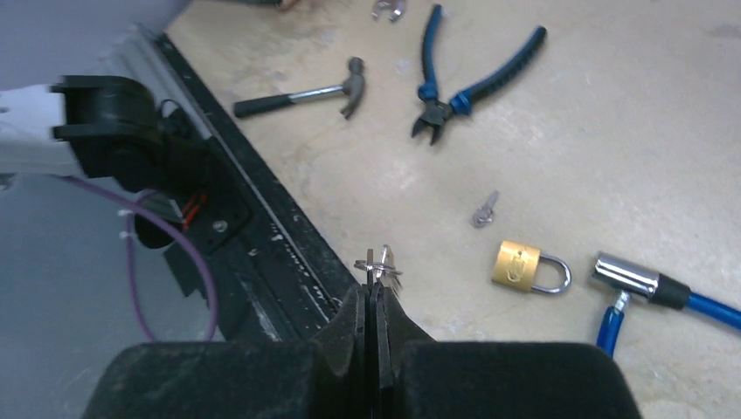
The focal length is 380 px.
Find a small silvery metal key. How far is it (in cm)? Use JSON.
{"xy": [482, 217], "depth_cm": 33.0}
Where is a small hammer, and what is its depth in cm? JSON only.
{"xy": [253, 106], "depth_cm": 43.8}
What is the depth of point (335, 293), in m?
0.364
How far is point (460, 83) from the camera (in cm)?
37.2
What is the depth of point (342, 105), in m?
0.411
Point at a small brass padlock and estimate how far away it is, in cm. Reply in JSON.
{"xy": [518, 257], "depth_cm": 30.6}
